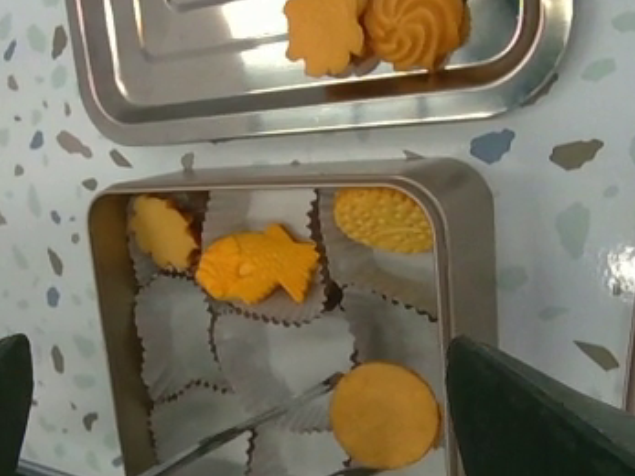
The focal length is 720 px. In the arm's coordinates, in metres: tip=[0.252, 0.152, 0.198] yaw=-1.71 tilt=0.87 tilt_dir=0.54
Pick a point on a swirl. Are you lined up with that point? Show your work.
Swirl: at (416, 13)
Where the gripper would land, going straight down: (512, 223)
Gap right in the picture: about -0.039 m
Gap up in the picture: about 0.082 m
Picture right, in the arm's axes = (cos(yaw), sin(yaw)) = (cos(-1.71), sin(-1.71)) = (-0.139, -0.990)
Picture up, in the arm's axes = (-sin(yaw), cos(yaw)) = (0.990, -0.139)
Move = gap right * picture right + gap up * picture up = -0.039 * (-0.139, -0.990) + 0.082 * (0.990, -0.139) = (0.087, 0.027) m
Goal = tip + move = (0.252, 0.152) + (0.087, 0.027) = (0.339, 0.179) m
Length of the move = sqrt(0.087^2 + 0.027^2) = 0.091 m
Lined up (within 0.02 m)? 0.091 >= 0.02, so no
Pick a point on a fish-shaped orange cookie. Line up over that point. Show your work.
Fish-shaped orange cookie: at (244, 266)
Where the gripper would land, going straight down: (512, 223)
Gap right in the picture: about -0.116 m
Gap up in the picture: about -0.029 m
Picture right, in the arm's axes = (cos(yaw), sin(yaw)) = (cos(-1.71), sin(-1.71)) = (-0.139, -0.990)
Picture up, in the arm's axes = (-sin(yaw), cos(yaw)) = (0.990, -0.139)
Move = gap right * picture right + gap up * picture up = -0.116 * (-0.139, -0.990) + (-0.029) * (0.990, -0.139) = (-0.013, 0.119) m
Goal = tip + move = (0.252, 0.152) + (-0.013, 0.119) = (0.239, 0.271) m
Length of the move = sqrt((-0.013)^2 + 0.119^2) = 0.120 m
Lined up before moving (within 0.02 m)? 0.120 >= 0.02, so no
